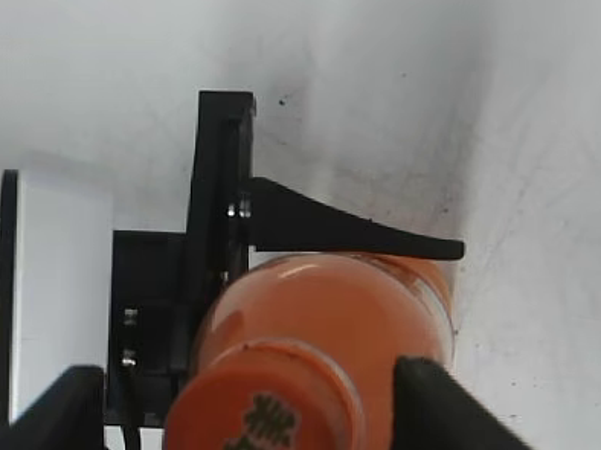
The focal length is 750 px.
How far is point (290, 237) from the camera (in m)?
0.234
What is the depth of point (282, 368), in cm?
11.7
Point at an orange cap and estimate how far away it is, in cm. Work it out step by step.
Location: (255, 444)
Opposite edges: (163, 443), (347, 443)
Span in the image = 347 - 163 = 184 px
Real span ~ 2.8 cm
Distance from the camera = focal length * real span / span in the image = 750 * 2.8 / 184 = 11.4 cm
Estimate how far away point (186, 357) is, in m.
0.216
